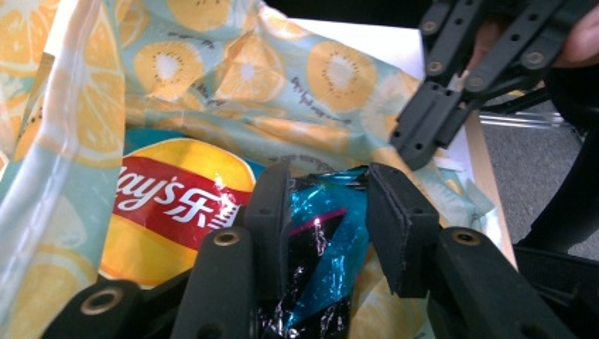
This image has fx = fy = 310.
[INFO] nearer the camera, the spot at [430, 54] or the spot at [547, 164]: spot at [430, 54]
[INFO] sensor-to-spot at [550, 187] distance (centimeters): 103.9
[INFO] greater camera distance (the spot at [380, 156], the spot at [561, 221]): spot at [561, 221]
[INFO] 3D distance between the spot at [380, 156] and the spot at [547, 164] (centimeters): 126.6
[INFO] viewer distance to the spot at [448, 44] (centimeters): 15.0
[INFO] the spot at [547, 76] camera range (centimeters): 25.2
